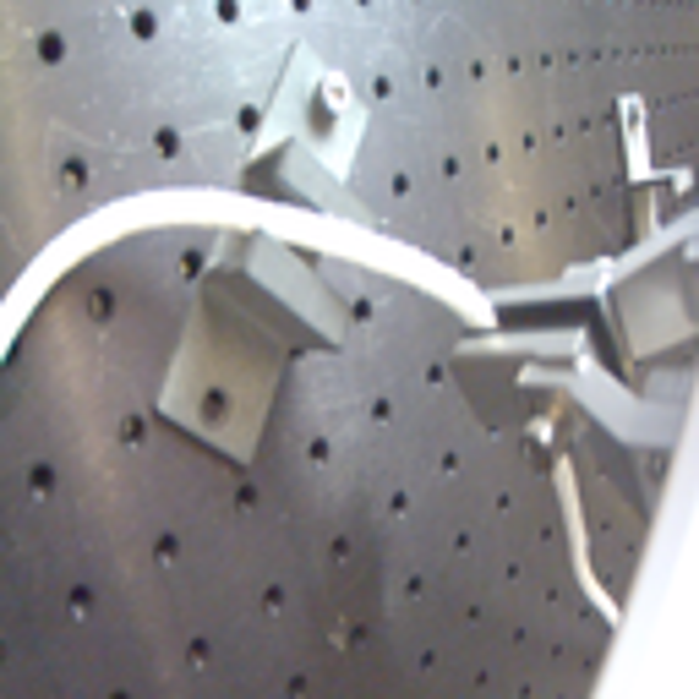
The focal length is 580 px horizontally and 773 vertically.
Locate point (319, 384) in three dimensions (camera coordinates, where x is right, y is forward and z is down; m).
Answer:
(-0.010, 0.164, 0.007)

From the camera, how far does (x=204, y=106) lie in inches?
5.52

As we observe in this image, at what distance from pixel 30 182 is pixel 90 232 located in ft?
0.065

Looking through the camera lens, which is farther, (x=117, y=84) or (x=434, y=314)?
(x=434, y=314)

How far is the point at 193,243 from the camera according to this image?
14.0 cm

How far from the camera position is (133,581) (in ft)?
0.433

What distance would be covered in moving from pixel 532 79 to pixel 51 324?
195 millimetres

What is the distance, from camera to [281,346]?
153 millimetres

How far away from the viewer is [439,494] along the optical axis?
19.4 cm

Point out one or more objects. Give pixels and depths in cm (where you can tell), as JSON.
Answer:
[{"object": "cable", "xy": [101, 226]}, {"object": "fixture", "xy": [253, 314], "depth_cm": 14.2}]

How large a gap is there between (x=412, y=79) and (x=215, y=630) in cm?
14.2

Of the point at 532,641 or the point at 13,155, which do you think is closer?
the point at 13,155

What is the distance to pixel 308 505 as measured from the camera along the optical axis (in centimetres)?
16.3

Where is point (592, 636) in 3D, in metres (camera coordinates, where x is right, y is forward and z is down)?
(0.123, 0.266, 0.110)

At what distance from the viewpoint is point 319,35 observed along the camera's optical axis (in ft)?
0.525

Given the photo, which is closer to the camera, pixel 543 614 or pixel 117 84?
pixel 117 84

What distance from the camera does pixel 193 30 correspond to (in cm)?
13.7

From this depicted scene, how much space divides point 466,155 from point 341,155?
0.190 ft
